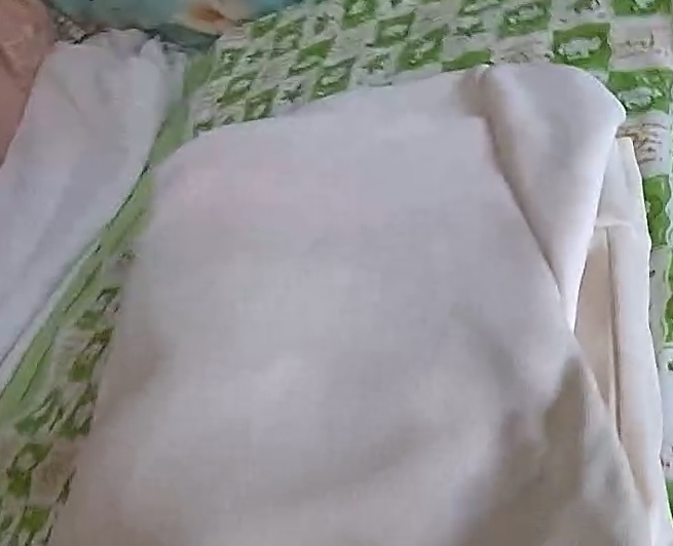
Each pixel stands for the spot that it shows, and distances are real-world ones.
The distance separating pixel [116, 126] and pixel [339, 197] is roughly 49 cm.
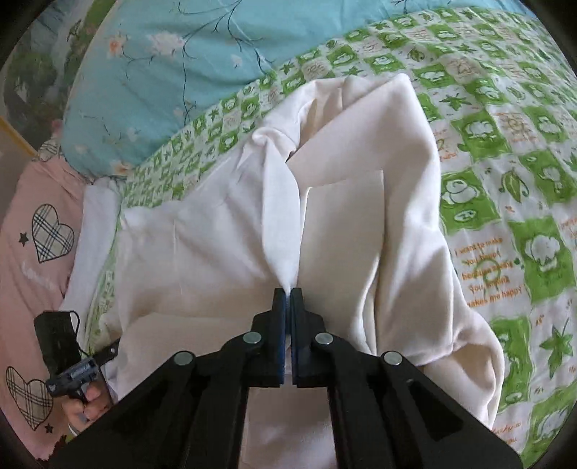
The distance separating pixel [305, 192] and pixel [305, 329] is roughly 10 cm.
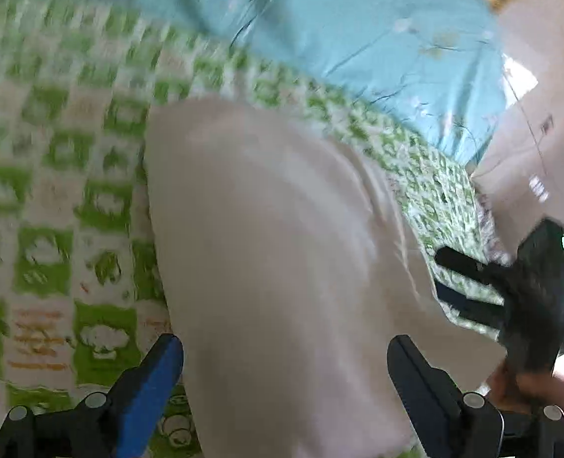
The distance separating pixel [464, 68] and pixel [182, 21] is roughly 56 cm.
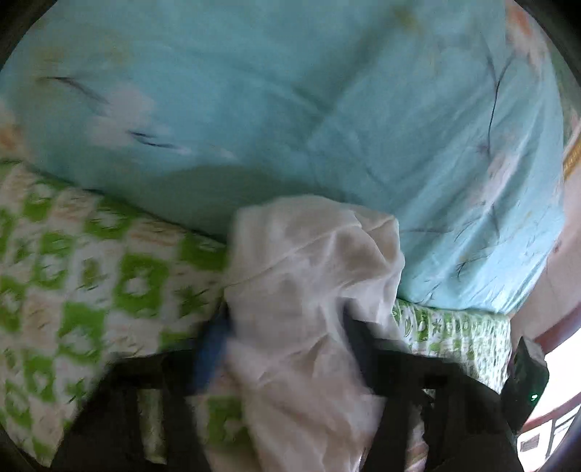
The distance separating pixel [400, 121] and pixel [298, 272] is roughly 9 cm.
